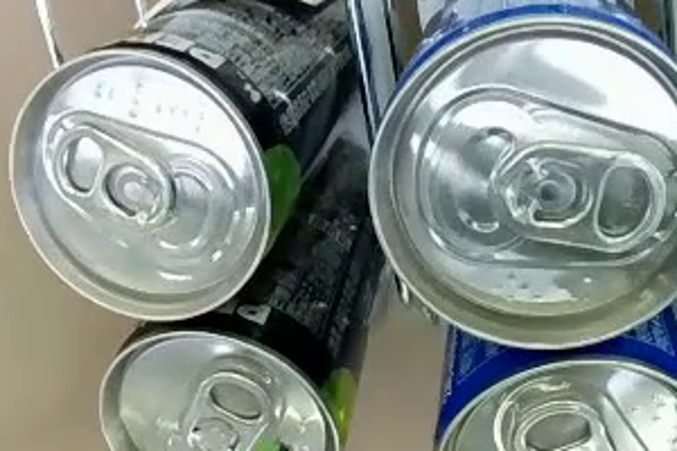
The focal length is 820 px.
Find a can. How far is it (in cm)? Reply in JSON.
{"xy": [549, 177], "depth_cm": 11.4}
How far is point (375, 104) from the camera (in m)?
0.246
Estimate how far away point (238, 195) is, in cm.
13.6
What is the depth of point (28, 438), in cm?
33.1
